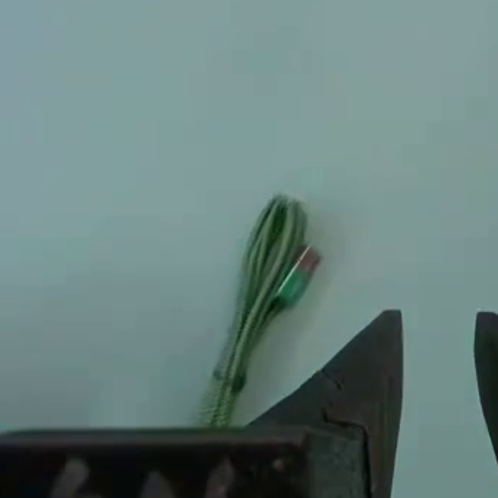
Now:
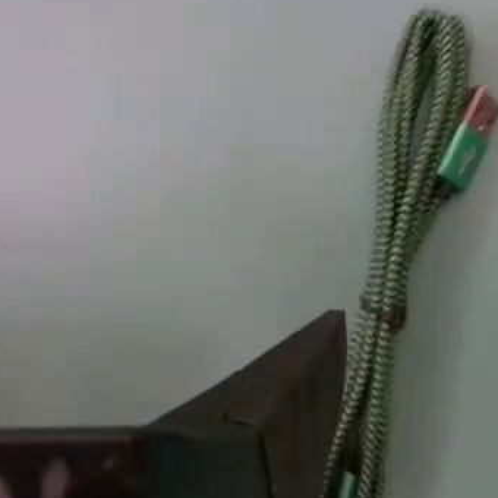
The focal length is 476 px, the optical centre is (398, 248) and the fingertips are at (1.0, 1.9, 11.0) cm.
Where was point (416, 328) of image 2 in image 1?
[249, 393]
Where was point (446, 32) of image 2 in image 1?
[291, 212]
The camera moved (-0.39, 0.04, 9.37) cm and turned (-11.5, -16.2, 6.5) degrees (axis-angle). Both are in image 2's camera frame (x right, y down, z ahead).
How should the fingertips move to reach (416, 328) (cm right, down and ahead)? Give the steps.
Match in image 1: (249, 393)
Lens distortion: small
Without the rotation = (249, 393) rotated by (11.5, 16.2, -6.5) degrees = (402, 296)
Disparity in y = 296 − 328 = -32 px
Pixels from centre = 296 − 248 = 48 px
Depth = (focal length × move down − pixels from centre × move ahead) / disparity = (476 × 0.04 − 48 × 9.37) / (-32) = (19.04 − 449.76) / (-32) = -430.72 / (-32) = 13.5 cm
Right of the camera = (x − centre x) × depth / focal length = (416 − 398) × 13.5 / 476 = 0.5 cm
Down from the camera = (y − centre y) × depth / focal length = (328 − 248) × 13.5 / 476 = 2.3 cm
From the fingertips = (right, down, depth) − fingertips = (0.5, 2.3, 13.5) − (1.0, 1.9, 11.0) = (-0.5, 0.4, 2.5) cm
Between the fingers? no
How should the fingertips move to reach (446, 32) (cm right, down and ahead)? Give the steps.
Match in image 1: (291, 212)
Lens distortion: small
Without the rotation = (291, 212) rotated by (11.5, 16.2, -6.5) degrees = (417, 120)
Disparity in y = 120 − 32 = 88 px
Pixels from centre = 120 − 248 = -128 px
Depth = (focal length × move down − pixels from centre × move ahead) / disparity = (476 × 0.04 − (-128) × 9.37) / 88 = (19.04 − (-1199.36)) / 88 = 1218.4 / 88 = 13.8 cm
Right of the camera = (x − centre x) × depth / focal length = (446 − 398) × 13.8 / 476 = 1.4 cm
Down from the camera = (y − centre y) × depth / focal length = (32 − 248) × 13.8 / 476 = -6.3 cm
From the fingertips = (right, down, depth) − fingertips = (1.4, -6.3, 13.8) − (1.0, 1.9, 11.0) = (0.4, -8.2, 2.8) cm
Between the fingers? no
